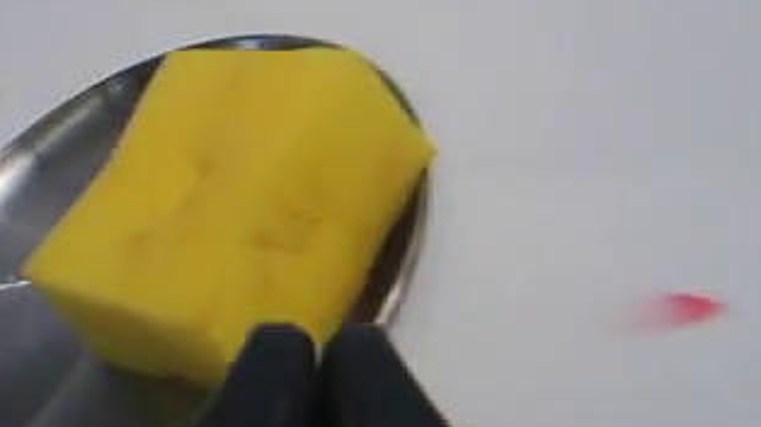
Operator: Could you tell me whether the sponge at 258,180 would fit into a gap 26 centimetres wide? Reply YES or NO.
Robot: YES
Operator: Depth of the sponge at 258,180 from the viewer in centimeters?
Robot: 43.1 centimetres
